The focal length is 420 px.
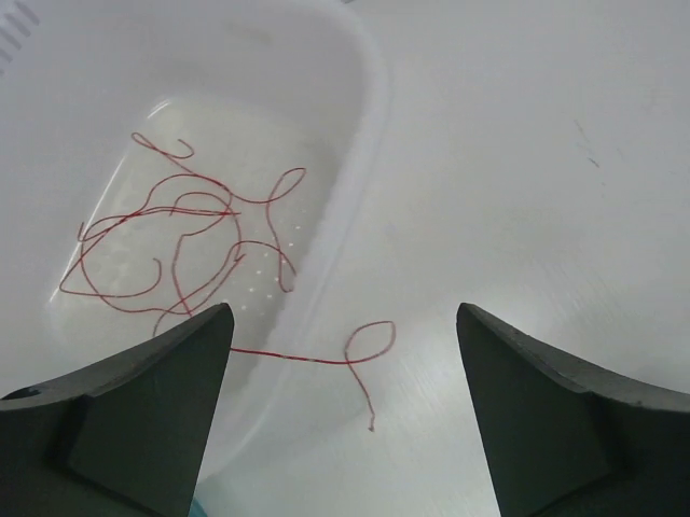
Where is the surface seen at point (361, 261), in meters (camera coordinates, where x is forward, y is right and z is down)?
(0.401, 0.027, -0.004)

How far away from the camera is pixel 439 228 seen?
1.332 ft

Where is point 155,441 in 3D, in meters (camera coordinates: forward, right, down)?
(0.095, -0.039, 0.039)

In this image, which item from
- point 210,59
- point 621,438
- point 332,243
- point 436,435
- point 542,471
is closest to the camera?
point 621,438

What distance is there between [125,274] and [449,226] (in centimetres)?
31.1

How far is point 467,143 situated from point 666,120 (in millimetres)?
210

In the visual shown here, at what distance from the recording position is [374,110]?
274 millimetres

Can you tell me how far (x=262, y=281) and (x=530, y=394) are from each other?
327 mm

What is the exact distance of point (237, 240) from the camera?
1.346ft

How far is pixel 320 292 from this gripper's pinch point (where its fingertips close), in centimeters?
10.5

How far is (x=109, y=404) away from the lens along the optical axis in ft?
0.255

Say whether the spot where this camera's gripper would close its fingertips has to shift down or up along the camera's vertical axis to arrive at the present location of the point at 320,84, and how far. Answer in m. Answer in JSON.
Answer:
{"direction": "up", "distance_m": 0.169}

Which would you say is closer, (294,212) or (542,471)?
(542,471)

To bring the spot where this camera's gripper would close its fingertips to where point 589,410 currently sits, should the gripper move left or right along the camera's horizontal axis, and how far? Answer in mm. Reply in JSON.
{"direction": "right", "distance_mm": 44}

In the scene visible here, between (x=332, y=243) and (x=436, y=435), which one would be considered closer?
(x=332, y=243)

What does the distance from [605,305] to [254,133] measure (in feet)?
1.231

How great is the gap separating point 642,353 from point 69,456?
1.434 ft

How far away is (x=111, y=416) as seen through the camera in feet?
0.257

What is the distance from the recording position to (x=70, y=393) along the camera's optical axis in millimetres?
76

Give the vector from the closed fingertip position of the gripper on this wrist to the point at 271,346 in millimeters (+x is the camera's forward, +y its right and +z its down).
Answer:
(98, -34, 30)

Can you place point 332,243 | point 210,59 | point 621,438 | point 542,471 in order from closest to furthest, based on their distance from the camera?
1. point 621,438
2. point 542,471
3. point 332,243
4. point 210,59

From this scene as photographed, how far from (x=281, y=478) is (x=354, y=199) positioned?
249 millimetres

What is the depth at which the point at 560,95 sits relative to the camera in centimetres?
43.6

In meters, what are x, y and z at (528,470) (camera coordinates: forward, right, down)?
(0.093, 0.044, 0.045)

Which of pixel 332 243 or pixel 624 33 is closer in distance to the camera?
pixel 332 243

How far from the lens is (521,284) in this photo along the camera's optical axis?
15.29 inches

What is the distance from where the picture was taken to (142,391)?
0.294 feet
